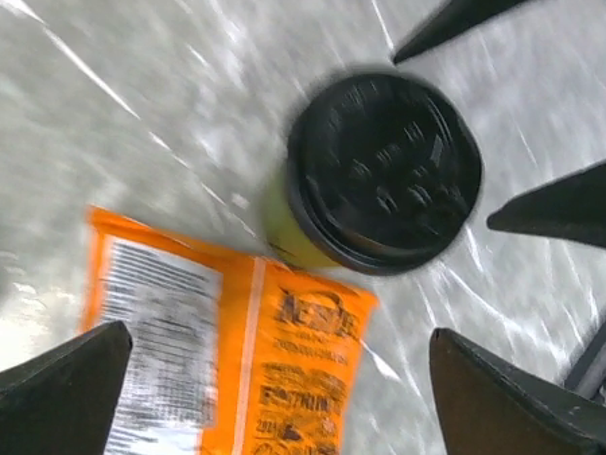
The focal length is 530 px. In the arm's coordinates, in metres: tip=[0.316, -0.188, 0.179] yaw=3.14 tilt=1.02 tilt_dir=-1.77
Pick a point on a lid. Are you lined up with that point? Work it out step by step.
Lid: pixel (389, 164)
Going straight down, the gripper lands at: (209, 335)
Offset right in the image: about 0.059 m
Offset up in the image: about 0.070 m
Image right, in the arm's axes = (cos(yaw), sin(yaw)) = (cos(3.14), sin(3.14)) = (-1.000, 0.002)
Image up, in the arm's axes = (-sin(yaw), cos(yaw)) = (-0.002, -1.000)
Move = offset right * image right + offset up * image up = 0.059 * (-1.000, 0.002) + 0.070 * (-0.002, -1.000) = (-0.059, -0.070) m
Goal = tip + move = (0.316, -0.188) + (-0.059, -0.070) = (0.257, -0.258) m
Distance to move = sqrt((-0.059)^2 + (-0.070)^2) = 0.092 m
Lined up (within 0.02 m)? 0.092 >= 0.02, so no
